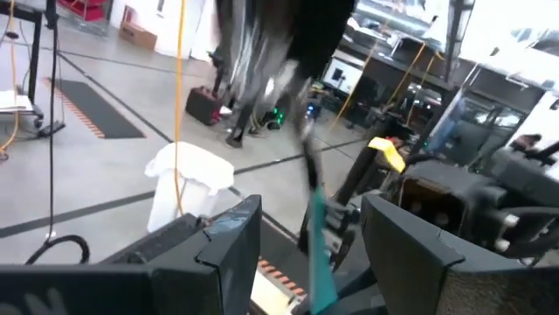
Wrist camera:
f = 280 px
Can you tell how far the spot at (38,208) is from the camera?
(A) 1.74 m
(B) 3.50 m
A
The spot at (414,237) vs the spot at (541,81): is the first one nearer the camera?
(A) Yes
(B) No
A
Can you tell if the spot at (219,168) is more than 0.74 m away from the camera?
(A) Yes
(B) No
A
